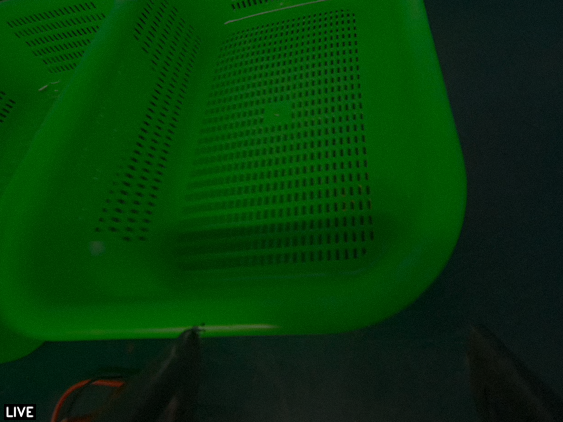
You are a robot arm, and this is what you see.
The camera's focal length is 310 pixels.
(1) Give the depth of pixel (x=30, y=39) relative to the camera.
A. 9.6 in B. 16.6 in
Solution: B. 16.6 in
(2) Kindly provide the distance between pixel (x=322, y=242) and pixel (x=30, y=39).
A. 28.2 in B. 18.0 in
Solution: B. 18.0 in
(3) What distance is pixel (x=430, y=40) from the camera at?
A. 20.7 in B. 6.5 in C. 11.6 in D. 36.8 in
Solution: B. 6.5 in
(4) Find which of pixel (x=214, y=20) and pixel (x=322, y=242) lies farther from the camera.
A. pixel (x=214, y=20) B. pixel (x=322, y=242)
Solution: A. pixel (x=214, y=20)
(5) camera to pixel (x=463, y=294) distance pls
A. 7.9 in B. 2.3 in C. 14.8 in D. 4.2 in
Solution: A. 7.9 in
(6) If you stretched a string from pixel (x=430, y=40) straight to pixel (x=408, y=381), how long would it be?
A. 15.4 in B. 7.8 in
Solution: B. 7.8 in
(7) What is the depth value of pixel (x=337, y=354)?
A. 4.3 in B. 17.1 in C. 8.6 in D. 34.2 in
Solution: C. 8.6 in
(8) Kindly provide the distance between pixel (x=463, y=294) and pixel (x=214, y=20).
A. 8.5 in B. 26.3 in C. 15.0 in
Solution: C. 15.0 in
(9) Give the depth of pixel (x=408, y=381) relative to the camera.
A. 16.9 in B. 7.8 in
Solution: B. 7.8 in
